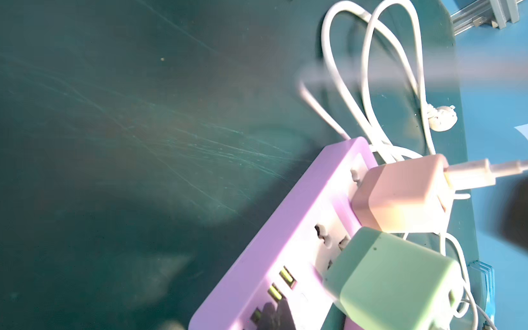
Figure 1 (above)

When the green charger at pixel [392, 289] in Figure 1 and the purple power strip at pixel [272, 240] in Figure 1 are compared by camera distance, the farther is the purple power strip.
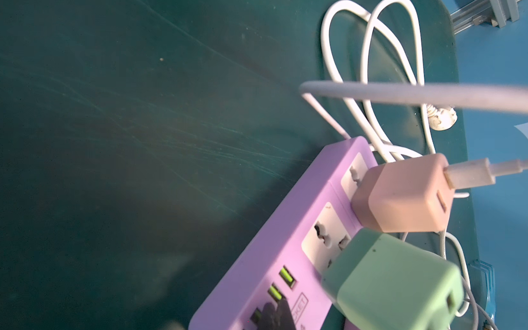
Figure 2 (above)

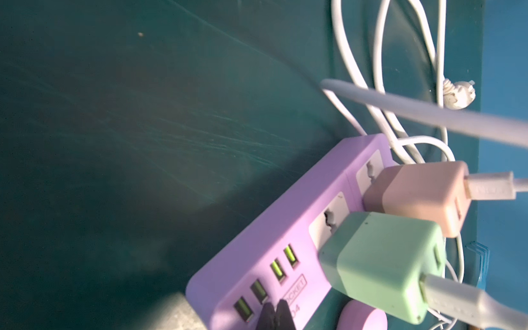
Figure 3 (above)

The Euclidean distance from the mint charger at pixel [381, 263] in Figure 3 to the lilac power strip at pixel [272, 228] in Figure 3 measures 2.1 in.
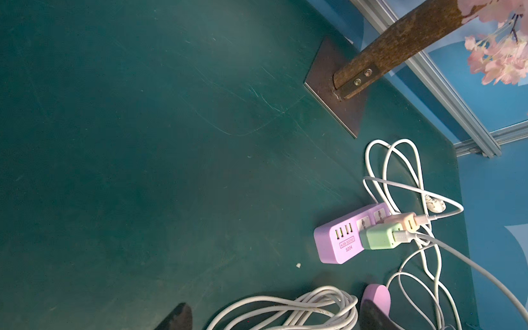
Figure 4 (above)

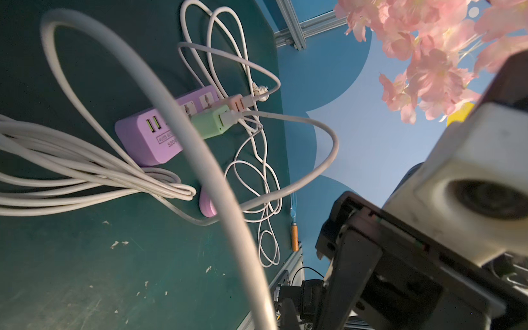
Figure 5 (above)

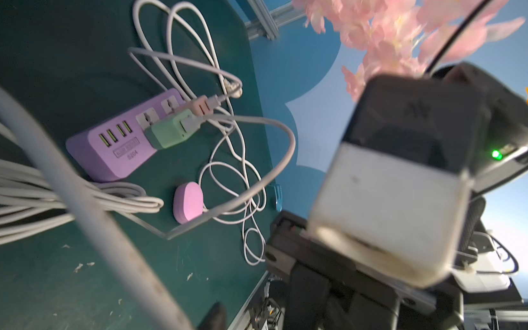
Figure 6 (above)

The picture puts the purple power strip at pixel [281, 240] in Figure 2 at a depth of 4.3 in.
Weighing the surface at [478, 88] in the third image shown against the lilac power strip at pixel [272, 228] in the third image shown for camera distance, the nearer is the lilac power strip at pixel [272, 228] in the third image shown.
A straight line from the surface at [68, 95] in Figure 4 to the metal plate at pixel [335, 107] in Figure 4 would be 13.8 in long.
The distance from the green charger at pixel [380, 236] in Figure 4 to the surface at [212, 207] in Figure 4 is 8.7 in.
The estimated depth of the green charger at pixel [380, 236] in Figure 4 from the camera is 10.8 in.
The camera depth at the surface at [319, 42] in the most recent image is 28.7 in.
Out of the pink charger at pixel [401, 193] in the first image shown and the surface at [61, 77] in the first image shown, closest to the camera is the surface at [61, 77] in the first image shown.
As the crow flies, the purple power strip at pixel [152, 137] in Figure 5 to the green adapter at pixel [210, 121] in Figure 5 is 2.5 in.
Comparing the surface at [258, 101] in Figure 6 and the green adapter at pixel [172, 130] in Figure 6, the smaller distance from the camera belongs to the green adapter at pixel [172, 130] in Figure 6.
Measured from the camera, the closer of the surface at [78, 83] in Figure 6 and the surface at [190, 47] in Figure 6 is the surface at [78, 83] in Figure 6.
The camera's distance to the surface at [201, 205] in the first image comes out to 4.4 in.
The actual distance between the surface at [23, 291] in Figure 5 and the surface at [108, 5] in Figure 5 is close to 9.5 in.
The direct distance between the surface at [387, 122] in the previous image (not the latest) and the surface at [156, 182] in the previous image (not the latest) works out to 28.2 in.
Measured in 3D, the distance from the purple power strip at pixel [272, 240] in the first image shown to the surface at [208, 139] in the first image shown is 2.4 in.
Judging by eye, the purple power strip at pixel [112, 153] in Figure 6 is 8.5 in from the camera.
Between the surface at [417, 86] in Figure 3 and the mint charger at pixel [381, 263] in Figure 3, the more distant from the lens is the surface at [417, 86] in Figure 3.
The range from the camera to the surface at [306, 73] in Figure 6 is 29.6 in.
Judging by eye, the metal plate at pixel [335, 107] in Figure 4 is 15.2 in from the camera.
